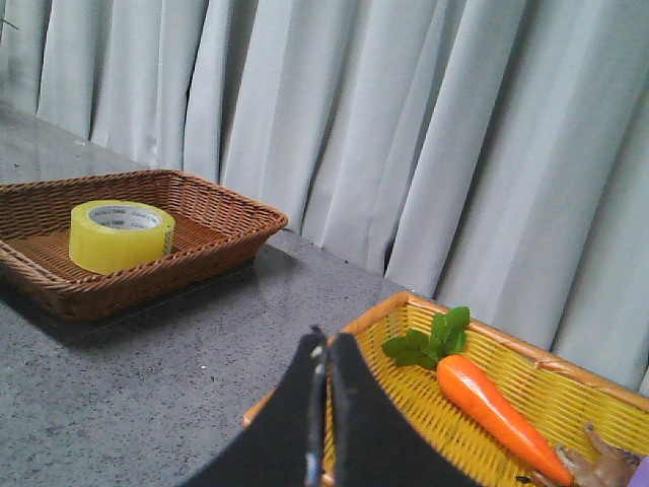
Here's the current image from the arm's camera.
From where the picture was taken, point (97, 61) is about 39.1 inches away.
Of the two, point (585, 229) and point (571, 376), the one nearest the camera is point (571, 376).
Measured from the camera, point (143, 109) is 36.4 inches away.
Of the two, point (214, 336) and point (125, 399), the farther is point (214, 336).
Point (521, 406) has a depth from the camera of 18.8 inches.
